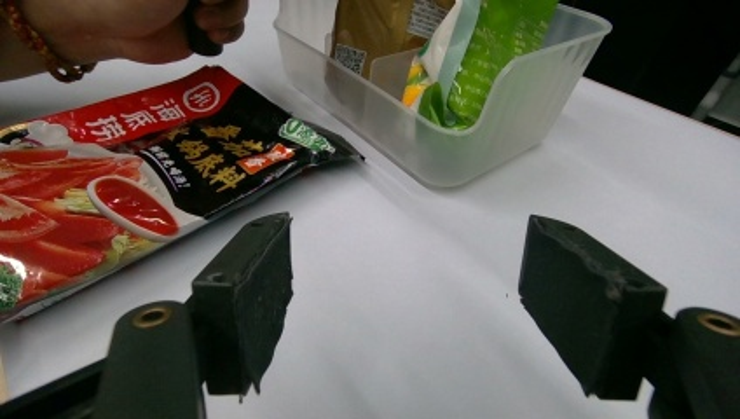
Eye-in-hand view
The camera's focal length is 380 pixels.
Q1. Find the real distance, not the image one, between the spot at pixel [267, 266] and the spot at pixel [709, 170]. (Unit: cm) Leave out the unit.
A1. 36.2

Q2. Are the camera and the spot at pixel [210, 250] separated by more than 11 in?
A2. No

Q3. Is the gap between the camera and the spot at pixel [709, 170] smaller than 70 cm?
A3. Yes

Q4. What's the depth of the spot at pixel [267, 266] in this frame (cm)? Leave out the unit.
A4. 7.8

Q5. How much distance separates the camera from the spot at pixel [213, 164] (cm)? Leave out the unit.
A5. 22.2

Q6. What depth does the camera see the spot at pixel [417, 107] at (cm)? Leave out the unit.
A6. 22.4

